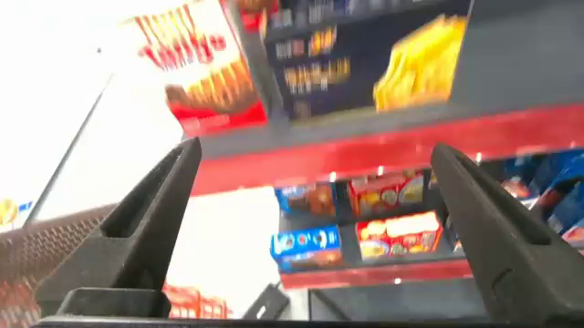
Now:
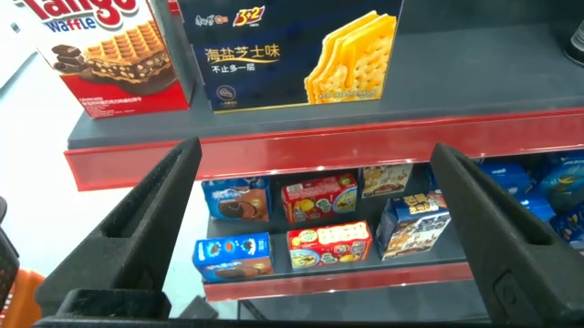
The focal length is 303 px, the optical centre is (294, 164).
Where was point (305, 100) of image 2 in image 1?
[374, 107]
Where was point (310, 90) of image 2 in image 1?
[379, 97]
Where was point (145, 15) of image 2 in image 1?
[233, 50]
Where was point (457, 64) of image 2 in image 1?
[532, 50]
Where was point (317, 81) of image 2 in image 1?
[385, 89]
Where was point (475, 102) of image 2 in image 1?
[555, 91]
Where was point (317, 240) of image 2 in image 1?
[385, 232]
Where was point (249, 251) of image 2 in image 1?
[321, 244]
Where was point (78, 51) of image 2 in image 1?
[181, 88]
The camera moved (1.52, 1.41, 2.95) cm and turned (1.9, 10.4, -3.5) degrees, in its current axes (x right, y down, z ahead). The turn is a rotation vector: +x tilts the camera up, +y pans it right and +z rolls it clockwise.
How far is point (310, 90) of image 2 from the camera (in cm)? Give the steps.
Match in image 1: (379, 97)
Lens distortion: small
With the camera's turn undone = (379, 97) rotated by (-1.9, -10.4, 3.5) degrees = (325, 113)
Disparity in y = 113 - 90 = 23 px
Pixels from centre = 113 - 164 = -51 px
Depth = (focal length · move down - pixels from centre · move ahead) / disparity = (303 · 1.41 - (-51) · 2.95) / 23 = (427.23 - (-150.45)) / 23 = 577.68 / 23 = 25.1 cm
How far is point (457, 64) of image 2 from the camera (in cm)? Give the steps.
Match in image 1: (532, 50)
Lens distortion: small
With the camera's turn undone = (532, 50) rotated by (-1.9, -10.4, 3.5) degrees = (457, 85)
Disparity in y = 85 - 64 = 21 px
Pixels from centre = 85 - 164 = -79 px
Depth = (focal length · move down - pixels from centre · move ahead) / disparity = (303 · 1.41 - (-79) · 2.95) / 21 = (427.23 - (-233.05)) / 21 = 660.28 / 21 = 31.4 cm
